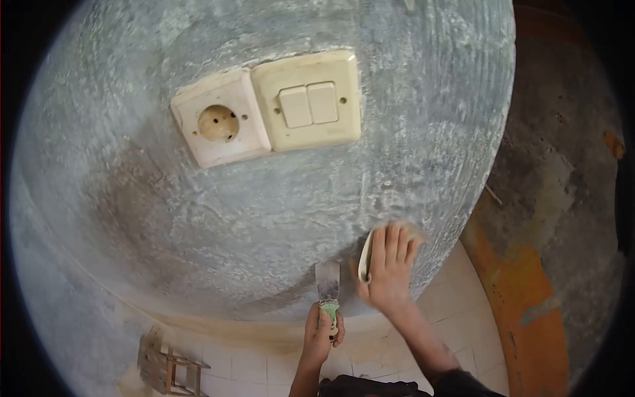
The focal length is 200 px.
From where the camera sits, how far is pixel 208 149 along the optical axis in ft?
0.535

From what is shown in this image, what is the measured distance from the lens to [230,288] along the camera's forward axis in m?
0.403

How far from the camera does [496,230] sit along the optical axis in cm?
113.5

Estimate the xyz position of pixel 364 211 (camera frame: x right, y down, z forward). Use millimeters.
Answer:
(53, 8, 246)

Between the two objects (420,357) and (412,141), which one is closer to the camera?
(412,141)

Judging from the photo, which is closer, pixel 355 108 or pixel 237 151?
pixel 355 108

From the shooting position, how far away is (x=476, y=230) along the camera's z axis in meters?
1.389

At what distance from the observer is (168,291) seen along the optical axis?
0.452m

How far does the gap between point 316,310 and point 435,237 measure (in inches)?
9.69

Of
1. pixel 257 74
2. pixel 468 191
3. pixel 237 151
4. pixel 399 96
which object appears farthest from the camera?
pixel 468 191

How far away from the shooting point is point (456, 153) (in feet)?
0.612

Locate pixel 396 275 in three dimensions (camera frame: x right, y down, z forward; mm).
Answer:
(121, 113, 300)

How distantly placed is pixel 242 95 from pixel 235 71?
0.021m

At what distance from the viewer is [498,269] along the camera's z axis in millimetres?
1095

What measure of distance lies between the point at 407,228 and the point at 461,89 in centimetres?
19.5

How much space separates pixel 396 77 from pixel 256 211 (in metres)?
0.209

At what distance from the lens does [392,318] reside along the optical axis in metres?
0.298

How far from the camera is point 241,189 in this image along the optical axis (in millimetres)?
213

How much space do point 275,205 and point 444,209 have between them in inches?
8.96

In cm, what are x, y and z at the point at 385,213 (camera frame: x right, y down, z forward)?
(8.2, 1.1, 25.0)

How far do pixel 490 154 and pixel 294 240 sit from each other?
292 millimetres

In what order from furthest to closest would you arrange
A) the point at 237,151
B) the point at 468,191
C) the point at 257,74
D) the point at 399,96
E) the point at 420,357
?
the point at 420,357 > the point at 468,191 > the point at 237,151 > the point at 399,96 > the point at 257,74
